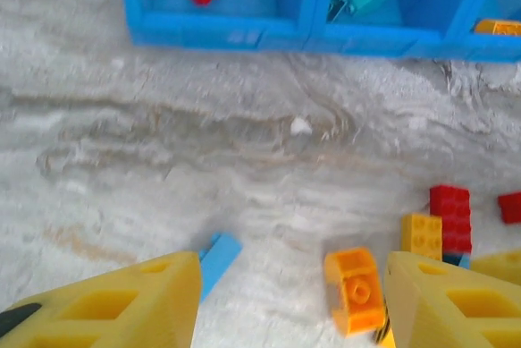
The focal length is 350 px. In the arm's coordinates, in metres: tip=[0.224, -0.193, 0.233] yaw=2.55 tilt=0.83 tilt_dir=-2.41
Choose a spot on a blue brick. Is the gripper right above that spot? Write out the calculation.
Blue brick: pixel (219, 254)
Where the gripper would land: (228, 269)
Offset right in the picture ≈ -0.008 m
Offset up in the picture ≈ 0.010 m
Picture right, in the arm's axes = (cos(yaw), sin(yaw)) = (cos(2.55), sin(2.55)) = (-0.830, 0.558)
Picture up, in the arm's axes = (-sin(yaw), cos(yaw)) = (-0.558, -0.830)
Move = offset right * picture right + offset up * picture up = -0.008 * (-0.830, 0.558) + 0.010 * (-0.558, -0.830) = (0.001, -0.013) m
Target = tip + move = (0.224, -0.193) + (0.001, -0.013) = (0.225, -0.206) m
Length of the move = sqrt(0.001^2 + (-0.013)^2) = 0.013 m
Lined up (within 0.02 m)? 0.013 < 0.02, so yes
